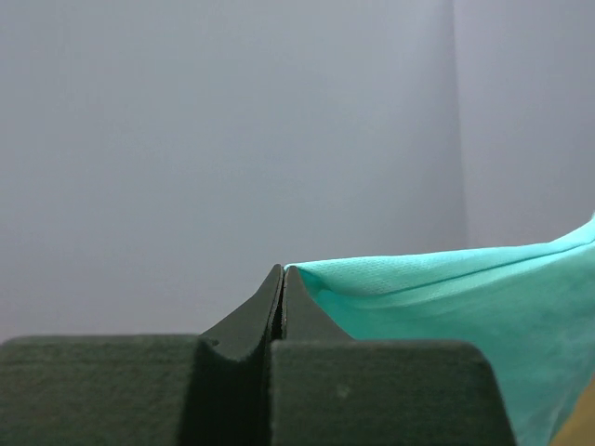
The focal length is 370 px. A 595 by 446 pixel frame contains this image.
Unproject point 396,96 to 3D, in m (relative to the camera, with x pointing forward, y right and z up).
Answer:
(0.822, 0.219, 0.298)

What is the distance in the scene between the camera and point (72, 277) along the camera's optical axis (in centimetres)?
57.6

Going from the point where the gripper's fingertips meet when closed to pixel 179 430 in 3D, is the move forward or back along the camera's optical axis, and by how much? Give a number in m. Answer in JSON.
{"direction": "back", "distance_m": 0.116}

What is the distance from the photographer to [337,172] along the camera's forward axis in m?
0.780

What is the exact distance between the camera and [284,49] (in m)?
0.682

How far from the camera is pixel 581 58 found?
689mm

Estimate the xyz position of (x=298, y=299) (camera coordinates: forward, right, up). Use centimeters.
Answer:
(10.4, 0.0, -2.1)

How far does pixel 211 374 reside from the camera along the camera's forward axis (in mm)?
42

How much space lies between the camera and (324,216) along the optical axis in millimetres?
783

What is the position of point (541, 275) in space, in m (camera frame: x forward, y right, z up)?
(0.157, 0.106, -0.021)

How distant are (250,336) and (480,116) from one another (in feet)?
3.215

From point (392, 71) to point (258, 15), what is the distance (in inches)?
12.73

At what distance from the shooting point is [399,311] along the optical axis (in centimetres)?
14.8

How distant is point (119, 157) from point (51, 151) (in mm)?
92

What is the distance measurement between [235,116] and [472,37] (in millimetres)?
612

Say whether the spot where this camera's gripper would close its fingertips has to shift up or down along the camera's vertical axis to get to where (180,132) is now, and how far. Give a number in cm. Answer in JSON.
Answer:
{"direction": "up", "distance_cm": 18.1}

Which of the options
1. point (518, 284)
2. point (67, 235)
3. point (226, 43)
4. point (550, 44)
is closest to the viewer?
point (518, 284)

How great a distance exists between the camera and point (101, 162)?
570mm

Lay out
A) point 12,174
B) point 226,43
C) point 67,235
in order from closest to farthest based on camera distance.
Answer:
point 12,174 < point 67,235 < point 226,43

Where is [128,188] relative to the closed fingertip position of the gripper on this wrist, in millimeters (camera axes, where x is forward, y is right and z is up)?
(445, -274, 83)

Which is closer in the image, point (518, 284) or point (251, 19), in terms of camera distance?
point (518, 284)

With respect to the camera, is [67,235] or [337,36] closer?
[67,235]

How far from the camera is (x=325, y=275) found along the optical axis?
5.58 inches

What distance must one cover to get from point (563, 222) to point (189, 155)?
2.618 feet

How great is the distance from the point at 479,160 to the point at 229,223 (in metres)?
0.660

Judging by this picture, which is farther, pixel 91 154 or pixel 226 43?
pixel 226 43

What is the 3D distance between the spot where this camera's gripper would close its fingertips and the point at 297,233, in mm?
610
